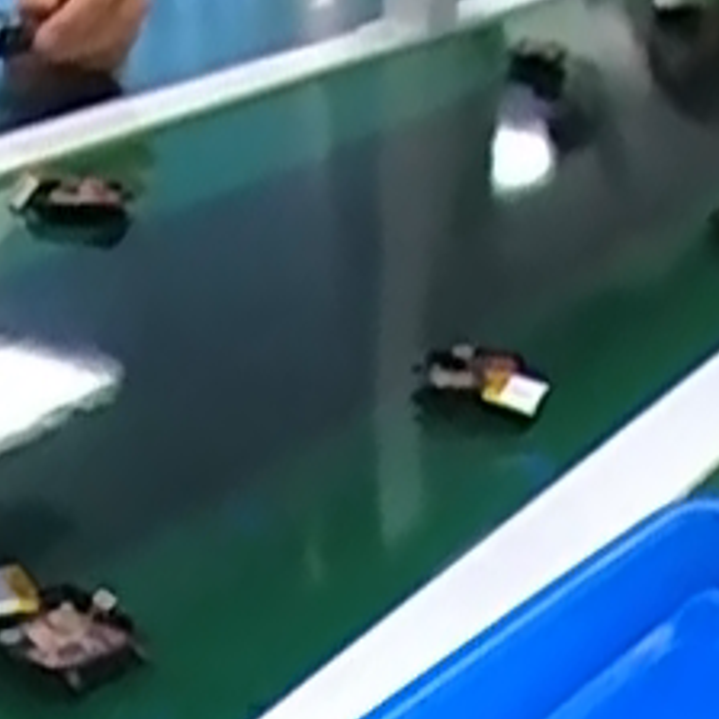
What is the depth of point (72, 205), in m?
0.892
